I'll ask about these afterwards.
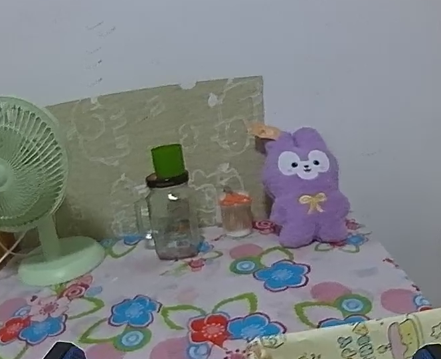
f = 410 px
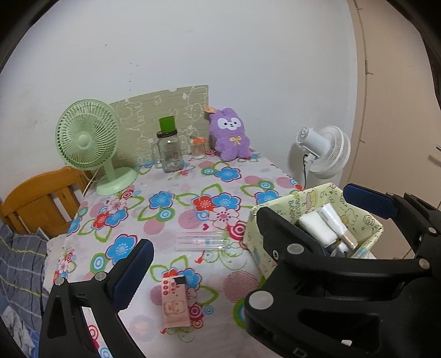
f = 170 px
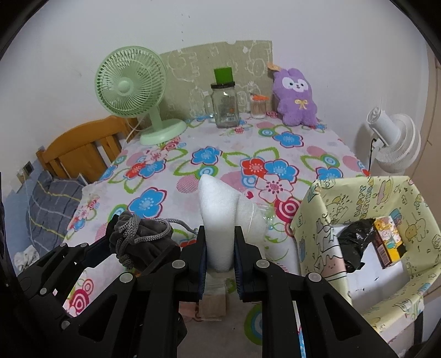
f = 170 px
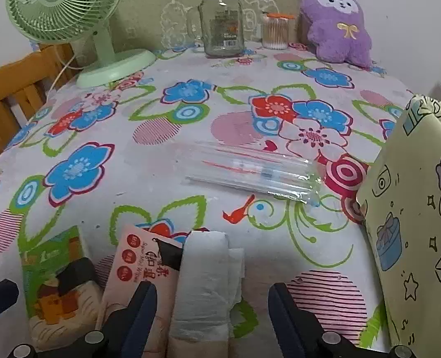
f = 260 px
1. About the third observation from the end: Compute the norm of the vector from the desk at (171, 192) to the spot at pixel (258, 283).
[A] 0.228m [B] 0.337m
B
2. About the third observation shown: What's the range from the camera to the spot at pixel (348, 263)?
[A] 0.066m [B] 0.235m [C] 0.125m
C
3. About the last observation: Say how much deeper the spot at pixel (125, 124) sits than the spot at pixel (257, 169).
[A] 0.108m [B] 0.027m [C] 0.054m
A
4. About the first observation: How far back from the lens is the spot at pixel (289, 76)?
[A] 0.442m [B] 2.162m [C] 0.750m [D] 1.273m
C
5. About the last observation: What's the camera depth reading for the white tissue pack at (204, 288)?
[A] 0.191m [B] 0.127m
B
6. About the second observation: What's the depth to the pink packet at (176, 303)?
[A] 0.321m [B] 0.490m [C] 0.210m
C
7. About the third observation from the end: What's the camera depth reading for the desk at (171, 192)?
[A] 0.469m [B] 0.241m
A
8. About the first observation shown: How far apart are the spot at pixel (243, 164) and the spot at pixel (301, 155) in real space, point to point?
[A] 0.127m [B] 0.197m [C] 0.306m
A
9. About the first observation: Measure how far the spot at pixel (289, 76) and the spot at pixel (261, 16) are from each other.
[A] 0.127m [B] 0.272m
A
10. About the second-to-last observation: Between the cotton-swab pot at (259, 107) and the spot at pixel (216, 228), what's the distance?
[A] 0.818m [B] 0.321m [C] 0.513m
C
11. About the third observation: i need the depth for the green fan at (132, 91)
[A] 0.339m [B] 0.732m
A
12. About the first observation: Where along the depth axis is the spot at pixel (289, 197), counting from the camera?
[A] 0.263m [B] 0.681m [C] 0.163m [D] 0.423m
B
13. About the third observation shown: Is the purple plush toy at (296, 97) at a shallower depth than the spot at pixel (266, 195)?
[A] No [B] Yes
A
